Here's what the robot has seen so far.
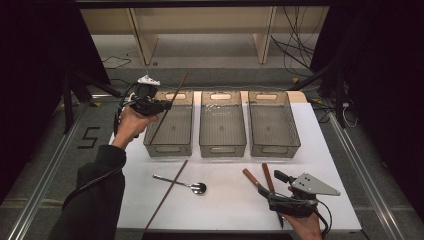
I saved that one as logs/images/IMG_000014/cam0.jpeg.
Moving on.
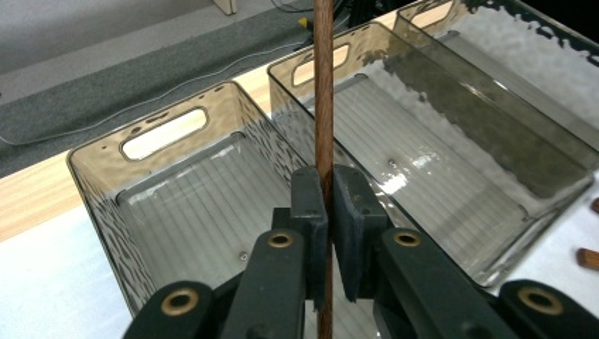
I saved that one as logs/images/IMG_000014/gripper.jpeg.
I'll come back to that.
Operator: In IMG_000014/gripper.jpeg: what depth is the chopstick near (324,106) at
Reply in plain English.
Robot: I'd say 3.6 inches.
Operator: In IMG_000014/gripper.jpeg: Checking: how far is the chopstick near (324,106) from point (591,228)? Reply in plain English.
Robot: They're about 14.4 inches apart.
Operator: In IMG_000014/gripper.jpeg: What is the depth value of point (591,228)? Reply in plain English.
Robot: That's 12.1 inches.
